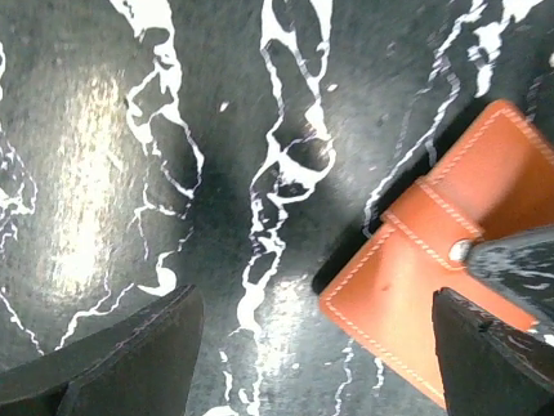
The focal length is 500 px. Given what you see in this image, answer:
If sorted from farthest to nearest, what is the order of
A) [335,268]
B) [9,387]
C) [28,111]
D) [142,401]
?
[335,268]
[28,111]
[142,401]
[9,387]

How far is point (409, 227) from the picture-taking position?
181 millimetres

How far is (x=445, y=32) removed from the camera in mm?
184

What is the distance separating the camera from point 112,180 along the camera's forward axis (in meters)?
0.183

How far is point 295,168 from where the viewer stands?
18.8 centimetres

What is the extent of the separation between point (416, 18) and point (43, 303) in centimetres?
17.1

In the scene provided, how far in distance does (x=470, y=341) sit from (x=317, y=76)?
0.367 feet

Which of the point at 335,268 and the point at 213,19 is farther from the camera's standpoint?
the point at 335,268

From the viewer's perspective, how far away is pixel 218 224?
0.190 m

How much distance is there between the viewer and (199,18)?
0.175m

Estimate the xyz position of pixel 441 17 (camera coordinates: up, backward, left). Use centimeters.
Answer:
(7.0, -18.3, -6.1)

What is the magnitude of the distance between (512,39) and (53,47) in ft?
0.536

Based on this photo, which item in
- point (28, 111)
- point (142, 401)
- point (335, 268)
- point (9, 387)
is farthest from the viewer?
point (335, 268)

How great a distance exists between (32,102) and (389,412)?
185mm

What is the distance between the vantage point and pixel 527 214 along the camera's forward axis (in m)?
0.185

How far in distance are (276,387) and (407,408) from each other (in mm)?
61

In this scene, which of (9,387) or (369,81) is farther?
(369,81)

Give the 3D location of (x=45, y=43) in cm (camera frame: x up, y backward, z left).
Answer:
(5.3, -17.2, 7.5)

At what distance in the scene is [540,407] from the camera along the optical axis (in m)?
0.072

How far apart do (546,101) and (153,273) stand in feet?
0.549

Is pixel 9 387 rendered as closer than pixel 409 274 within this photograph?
Yes

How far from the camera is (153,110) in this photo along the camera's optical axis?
7.07 inches

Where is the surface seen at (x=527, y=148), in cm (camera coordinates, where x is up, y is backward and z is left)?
(2.2, -18.1, -9.4)
